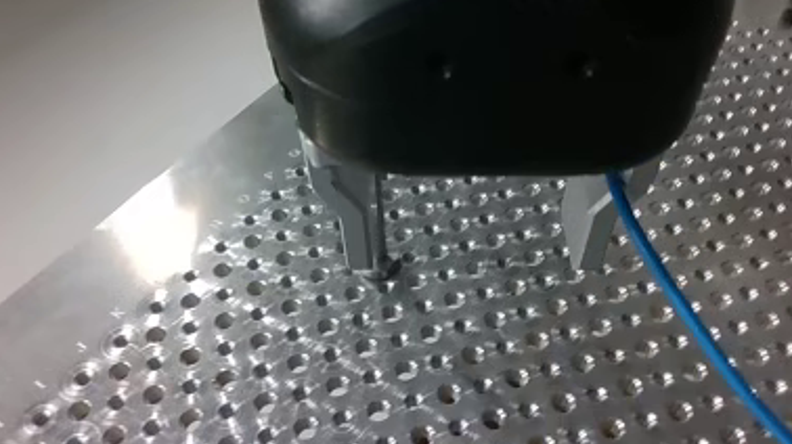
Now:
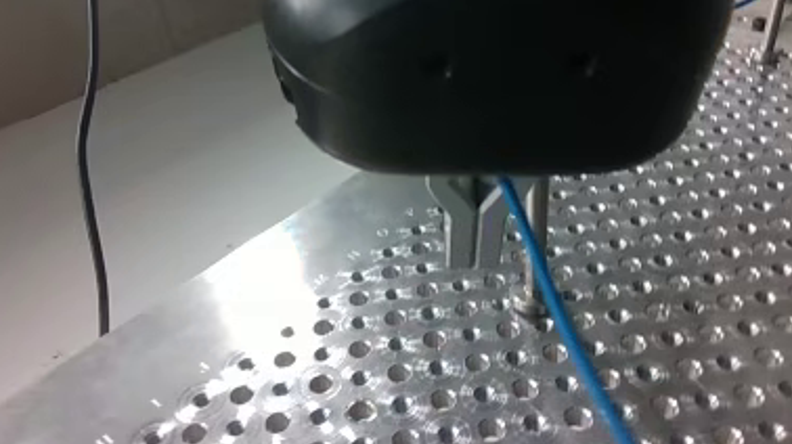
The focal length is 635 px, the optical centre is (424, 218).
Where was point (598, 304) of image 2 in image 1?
[430, 265]
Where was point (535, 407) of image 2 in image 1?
[373, 362]
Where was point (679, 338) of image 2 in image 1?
[491, 292]
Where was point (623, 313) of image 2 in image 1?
[450, 272]
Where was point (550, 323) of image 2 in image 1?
[390, 285]
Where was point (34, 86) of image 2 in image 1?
out of view
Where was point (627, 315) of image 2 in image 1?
[453, 273]
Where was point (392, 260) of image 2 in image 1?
[253, 228]
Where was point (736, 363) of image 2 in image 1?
[531, 313]
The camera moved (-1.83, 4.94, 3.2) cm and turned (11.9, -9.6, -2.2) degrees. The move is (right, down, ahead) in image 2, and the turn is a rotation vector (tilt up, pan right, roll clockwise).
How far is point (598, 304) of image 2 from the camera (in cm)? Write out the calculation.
In image 1: (430, 265)
Lens distortion: small
Without the rotation = (430, 265) rotated by (-11.9, 9.6, 2.2) degrees = (536, 406)
Disparity in y = 406 - 304 = 102 px
Pixels from centre = 406 - 218 = 188 px
Depth = (focal length * move down - pixels from centre * move ahead) / disparity = (635 * 4.94 - 188 * 3.2) / 102 = (3136.9 - 601.6) / 102 = 2535.3 / 102 = 24.9 cm
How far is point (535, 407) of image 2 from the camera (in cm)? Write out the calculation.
In image 1: (373, 362)
Lens distortion: small
Without the rotation = (373, 362) rotated by (-11.9, 9.6, 2.2) degrees = (472, 510)
Disparity in y = 510 - 407 = 103 px
Pixels from centre = 510 - 218 = 292 px
Depth = (focal length * move down - pixels from centre * move ahead) / disparity = (635 * 4.94 - 292 * 3.2) / 103 = (3136.9 - 934.4) / 103 = 2202.5 / 103 = 21.4 cm
